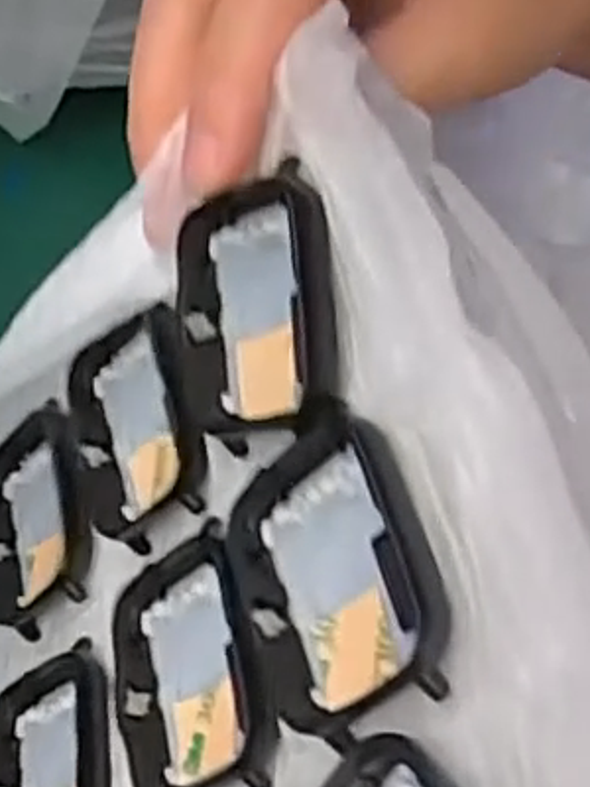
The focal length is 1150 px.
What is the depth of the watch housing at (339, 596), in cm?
18.3
